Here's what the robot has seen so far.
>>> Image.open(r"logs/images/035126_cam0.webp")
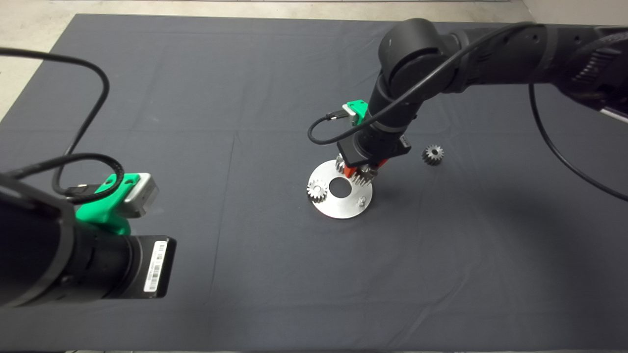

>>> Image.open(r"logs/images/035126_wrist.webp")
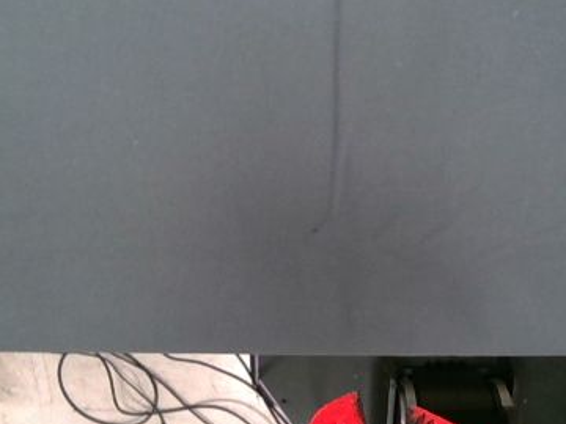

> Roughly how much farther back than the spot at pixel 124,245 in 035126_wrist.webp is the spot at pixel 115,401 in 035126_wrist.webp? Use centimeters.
approximately 111cm
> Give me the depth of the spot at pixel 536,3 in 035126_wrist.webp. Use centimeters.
approximately 25cm
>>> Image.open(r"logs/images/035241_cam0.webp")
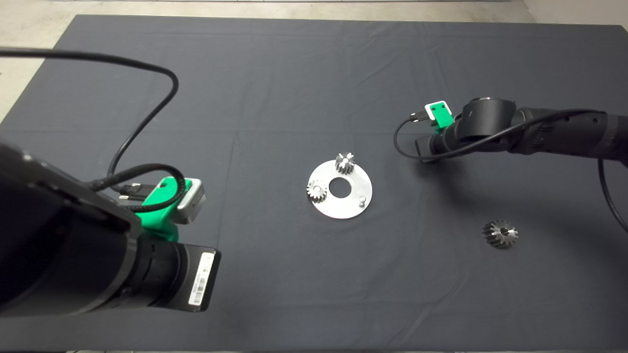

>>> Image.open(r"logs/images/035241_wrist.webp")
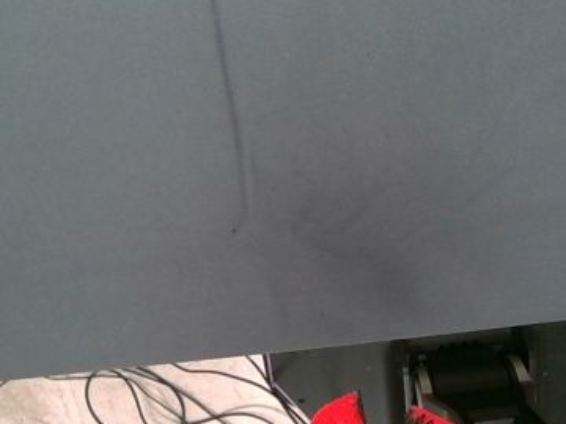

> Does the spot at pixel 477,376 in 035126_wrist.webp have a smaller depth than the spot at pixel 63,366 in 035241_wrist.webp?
no
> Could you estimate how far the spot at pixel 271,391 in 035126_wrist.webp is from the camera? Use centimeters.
approximately 100cm
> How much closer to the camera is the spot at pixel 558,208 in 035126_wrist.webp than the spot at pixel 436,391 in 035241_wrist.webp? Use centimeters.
63cm
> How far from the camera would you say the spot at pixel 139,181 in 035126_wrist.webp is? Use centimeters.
approximately 28cm
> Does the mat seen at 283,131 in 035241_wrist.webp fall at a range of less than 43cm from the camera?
yes
